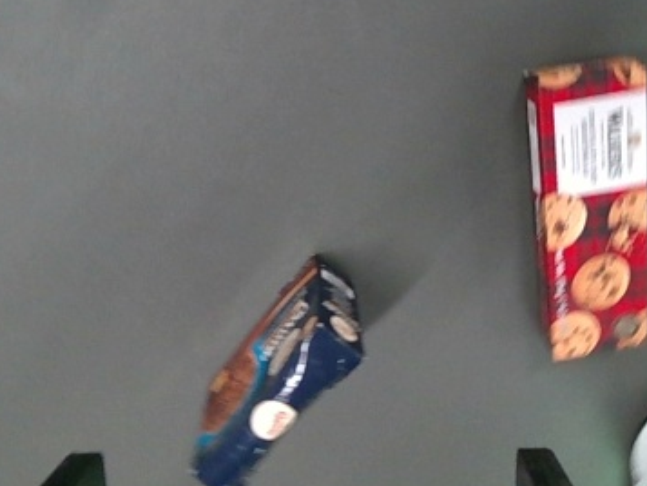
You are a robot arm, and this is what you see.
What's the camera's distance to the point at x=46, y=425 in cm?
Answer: 58.6
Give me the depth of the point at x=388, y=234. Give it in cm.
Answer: 53.4
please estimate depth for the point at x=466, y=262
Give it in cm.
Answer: 54.2
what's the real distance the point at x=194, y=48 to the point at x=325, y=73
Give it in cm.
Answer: 9.1
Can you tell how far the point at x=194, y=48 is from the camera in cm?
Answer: 48.2
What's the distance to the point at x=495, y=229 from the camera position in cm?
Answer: 53.4
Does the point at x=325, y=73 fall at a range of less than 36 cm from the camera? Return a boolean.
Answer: False
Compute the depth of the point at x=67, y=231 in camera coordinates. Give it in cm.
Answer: 52.7
